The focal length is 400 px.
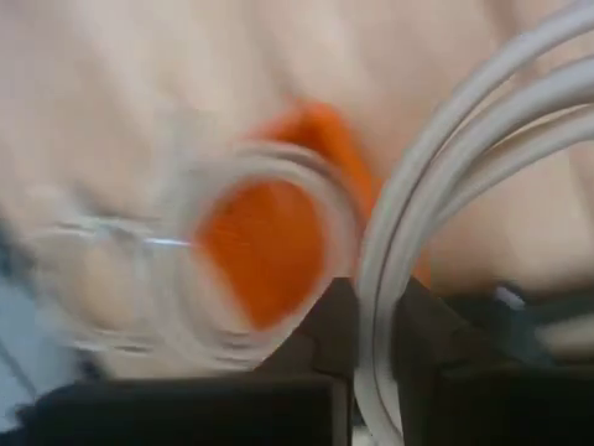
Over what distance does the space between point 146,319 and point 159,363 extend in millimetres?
54

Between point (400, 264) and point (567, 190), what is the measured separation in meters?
0.210

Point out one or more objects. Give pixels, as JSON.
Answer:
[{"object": "white cable coil", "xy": [456, 186]}]

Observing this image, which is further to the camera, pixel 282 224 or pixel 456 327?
pixel 282 224

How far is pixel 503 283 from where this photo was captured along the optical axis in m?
0.274

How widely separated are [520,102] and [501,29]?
6.83 inches

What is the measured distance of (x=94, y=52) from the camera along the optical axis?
1.038 feet

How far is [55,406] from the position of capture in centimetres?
3.6

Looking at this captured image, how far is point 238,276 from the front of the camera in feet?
0.893

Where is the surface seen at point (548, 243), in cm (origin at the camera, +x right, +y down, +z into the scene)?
(16.9, 1.4, 25.5)

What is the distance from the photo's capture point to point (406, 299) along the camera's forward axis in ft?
0.287

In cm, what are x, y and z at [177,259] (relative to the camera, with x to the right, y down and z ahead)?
(-10.3, 3.2, 35.8)

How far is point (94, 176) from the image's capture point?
0.358 metres

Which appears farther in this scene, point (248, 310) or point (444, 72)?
point (248, 310)

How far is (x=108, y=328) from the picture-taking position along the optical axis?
41.5 centimetres

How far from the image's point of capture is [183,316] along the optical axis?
0.376m

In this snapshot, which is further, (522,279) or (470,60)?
(522,279)

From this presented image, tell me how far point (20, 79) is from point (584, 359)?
48.7cm
